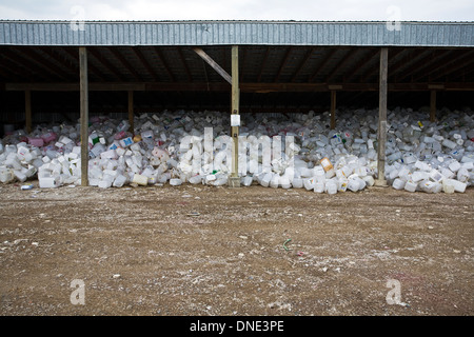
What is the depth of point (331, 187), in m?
7.287
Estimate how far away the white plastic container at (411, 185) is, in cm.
746.1
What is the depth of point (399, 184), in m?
7.656
